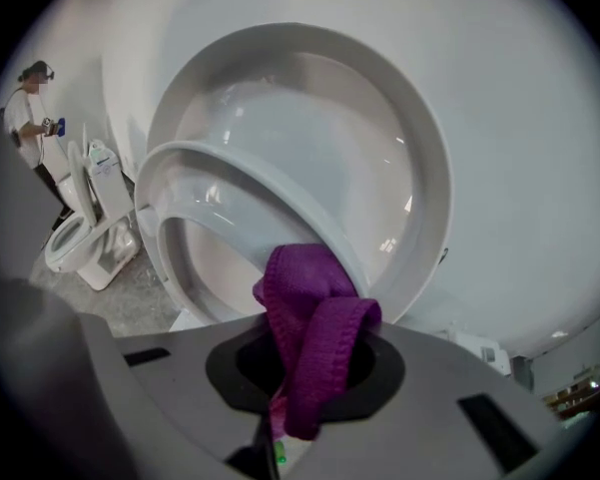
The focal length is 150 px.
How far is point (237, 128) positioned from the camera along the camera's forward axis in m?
0.138

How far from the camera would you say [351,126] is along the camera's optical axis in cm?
12.3

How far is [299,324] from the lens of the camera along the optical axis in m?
0.080

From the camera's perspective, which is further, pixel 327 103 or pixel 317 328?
pixel 327 103

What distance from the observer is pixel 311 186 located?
0.471ft

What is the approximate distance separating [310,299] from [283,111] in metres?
0.176

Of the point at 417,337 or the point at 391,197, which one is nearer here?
the point at 417,337

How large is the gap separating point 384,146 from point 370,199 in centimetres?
6.0

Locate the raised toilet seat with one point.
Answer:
(209,193)

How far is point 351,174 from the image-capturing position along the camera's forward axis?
0.445ft

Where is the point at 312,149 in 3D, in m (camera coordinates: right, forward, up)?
(0.012, 0.134, 0.089)

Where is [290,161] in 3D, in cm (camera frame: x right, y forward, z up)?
(-1.1, 14.1, 7.9)

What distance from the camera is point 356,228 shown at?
0.146 meters

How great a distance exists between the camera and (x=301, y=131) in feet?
0.428

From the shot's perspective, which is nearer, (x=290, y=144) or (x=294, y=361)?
(x=294, y=361)

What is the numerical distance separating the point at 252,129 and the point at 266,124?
0.054 feet

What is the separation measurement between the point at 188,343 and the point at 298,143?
172 mm

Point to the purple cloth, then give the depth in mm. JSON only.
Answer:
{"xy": [308, 313], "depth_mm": 88}

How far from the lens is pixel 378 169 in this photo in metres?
0.132
